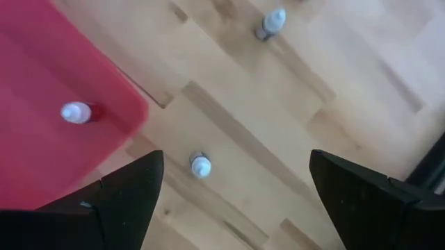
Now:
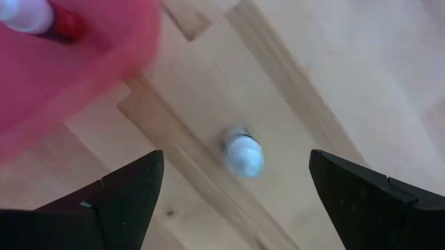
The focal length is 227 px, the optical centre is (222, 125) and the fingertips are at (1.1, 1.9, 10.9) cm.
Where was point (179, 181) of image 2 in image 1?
[170, 191]
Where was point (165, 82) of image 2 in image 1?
[152, 133]
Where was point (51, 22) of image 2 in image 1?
[90, 115]
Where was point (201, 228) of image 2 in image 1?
[188, 219]
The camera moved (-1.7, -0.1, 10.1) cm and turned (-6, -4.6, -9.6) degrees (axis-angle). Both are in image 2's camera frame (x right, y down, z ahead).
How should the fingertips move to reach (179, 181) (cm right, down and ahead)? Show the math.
In image 1: (170, 191)
Lens distortion: small
Without the rotation = (170, 191) rotated by (6, 4.6, 9.6) degrees = (182, 157)
Parallax in y = 157 - 181 = -24 px
Pixels from centre = 157 - 125 = 32 px
Depth = (focal length * move down - pixels from centre * move ahead) / parallax = (227 * (-0.1) - 32 * 10.1) / (-24) = (-22.7 - 323.2) / (-24) = -345.9 / (-24) = 14.4 cm
Right of the camera = (x - centre x) * depth / focal length = (179 - 222) * 14.4 / 227 = -2.7 cm
Down from the camera = (y - centre y) * depth / focal length = (181 - 125) * 14.4 / 227 = 3.6 cm
From the fingertips = (right, down, depth) - fingertips = (-2.7, 3.6, 14.4) - (1.1, 1.9, 10.9) = (-3.8, 1.7, 3.5) cm
Is that point where the fingertips would close? no
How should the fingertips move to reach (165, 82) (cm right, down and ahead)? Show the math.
In image 1: (152, 133)
Lens distortion: small
Without the rotation = (152, 133) rotated by (6, 4.6, 9.6) degrees = (173, 99)
Parallax in y = 99 - 82 = 17 px
Pixels from centre = 99 - 125 = -26 px
Depth = (focal length * move down - pixels from centre * move ahead) / parallax = (227 * (-0.1) - (-26) * 10.1) / 17 = (-22.7 - (-262.6)) / 17 = 239.9 / 17 = 14.1 cm
Right of the camera = (x - centre x) * depth / focal length = (165 - 222) * 14.1 / 227 = -3.5 cm
Down from the camera = (y - centre y) * depth / focal length = (82 - 125) * 14.1 / 227 = -2.7 cm
From the fingertips = (right, down, depth) - fingertips = (-3.5, -2.7, 14.1) - (1.1, 1.9, 10.9) = (-4.6, -4.6, 3.2) cm
Is that point where the fingertips would close? no
